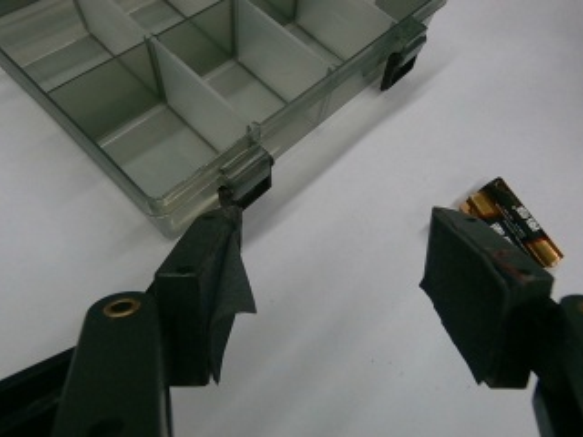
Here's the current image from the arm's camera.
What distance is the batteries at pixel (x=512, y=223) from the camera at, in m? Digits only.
0.19
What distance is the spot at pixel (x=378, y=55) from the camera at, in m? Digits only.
0.20
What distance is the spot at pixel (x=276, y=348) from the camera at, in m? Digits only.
0.16
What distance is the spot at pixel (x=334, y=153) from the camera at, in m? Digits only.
0.21
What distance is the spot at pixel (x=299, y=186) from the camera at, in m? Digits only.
0.20
